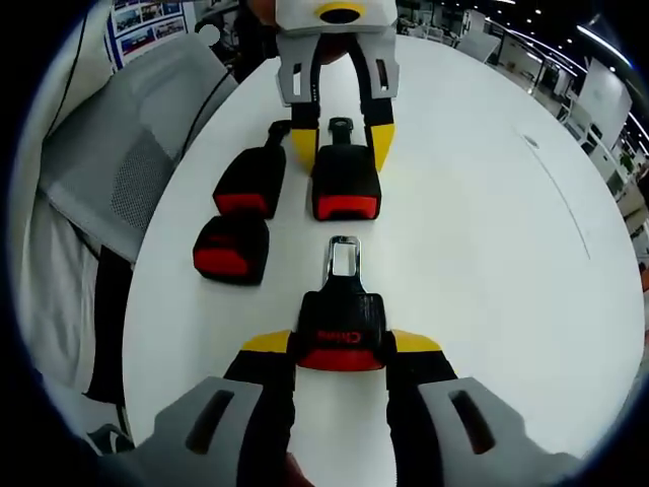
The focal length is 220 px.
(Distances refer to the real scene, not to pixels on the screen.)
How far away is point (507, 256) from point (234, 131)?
0.367m

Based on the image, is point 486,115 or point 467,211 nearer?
point 467,211

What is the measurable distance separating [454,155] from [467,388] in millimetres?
263

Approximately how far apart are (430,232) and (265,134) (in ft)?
0.751

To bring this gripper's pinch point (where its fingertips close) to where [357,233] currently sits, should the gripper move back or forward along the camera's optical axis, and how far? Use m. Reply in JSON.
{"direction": "forward", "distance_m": 0.044}

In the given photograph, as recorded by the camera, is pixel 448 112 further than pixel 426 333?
Yes

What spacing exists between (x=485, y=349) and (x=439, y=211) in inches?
5.05

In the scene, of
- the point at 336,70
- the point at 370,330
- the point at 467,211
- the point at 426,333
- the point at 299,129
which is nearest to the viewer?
the point at 370,330

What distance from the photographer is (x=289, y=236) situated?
16.9 cm

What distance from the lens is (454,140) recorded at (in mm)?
244

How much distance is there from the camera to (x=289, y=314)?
0.457ft

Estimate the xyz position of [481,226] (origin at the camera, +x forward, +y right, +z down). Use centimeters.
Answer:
(17.2, 14.7, -1.6)

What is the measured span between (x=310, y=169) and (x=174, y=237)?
0.485 ft

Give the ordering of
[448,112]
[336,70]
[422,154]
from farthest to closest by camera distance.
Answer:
[336,70], [448,112], [422,154]

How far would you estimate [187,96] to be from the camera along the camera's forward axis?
0.266 m

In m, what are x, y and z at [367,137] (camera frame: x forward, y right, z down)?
(0.169, 0.033, -0.091)

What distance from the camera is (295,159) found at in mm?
216

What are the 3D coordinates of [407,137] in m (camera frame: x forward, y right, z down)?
(0.240, 0.099, -0.135)

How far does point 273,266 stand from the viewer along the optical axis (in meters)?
0.157

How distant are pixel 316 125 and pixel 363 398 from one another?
0.200 meters

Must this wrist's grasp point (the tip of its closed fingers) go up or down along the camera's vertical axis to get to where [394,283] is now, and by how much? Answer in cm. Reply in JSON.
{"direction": "up", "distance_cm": 3.2}

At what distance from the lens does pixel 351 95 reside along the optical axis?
11.74 inches

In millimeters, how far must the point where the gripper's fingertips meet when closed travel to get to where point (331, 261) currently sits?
54

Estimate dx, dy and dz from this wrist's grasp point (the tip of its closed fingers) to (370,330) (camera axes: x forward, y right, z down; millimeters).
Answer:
(-17, 18, -14)

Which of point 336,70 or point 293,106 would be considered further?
point 336,70

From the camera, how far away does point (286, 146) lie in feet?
0.747

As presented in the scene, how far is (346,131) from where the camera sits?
8.45 inches
